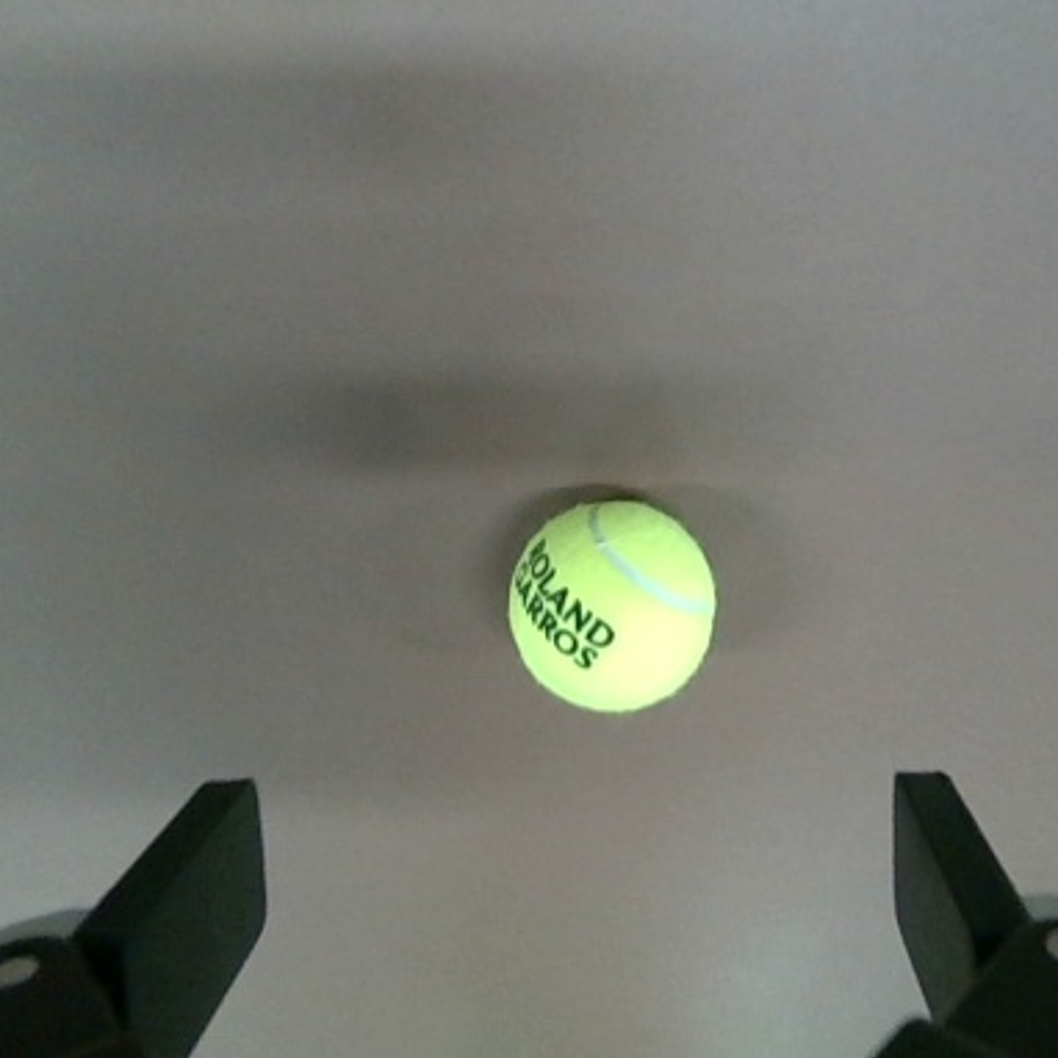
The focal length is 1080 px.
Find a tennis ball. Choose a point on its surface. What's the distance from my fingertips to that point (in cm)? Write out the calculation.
Where the fingertips would meet: at (578, 793), depth ≈ 16.4 cm
Tennis ball: at (616, 591), depth ≈ 32.1 cm
Forward = object depth − fingertip depth = 32.1 − 16.4 = 15.7 cm
Right of the fingertips ≈ 0.1 cm
Down from the fingertips ≈ -0.4 cm
Distance = √(forward² + right² + down²) = √(15.7² + 0.1² + (-0.4)²) = 15.7 cm
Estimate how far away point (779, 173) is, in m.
0.33
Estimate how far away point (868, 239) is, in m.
0.34
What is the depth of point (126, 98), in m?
0.32
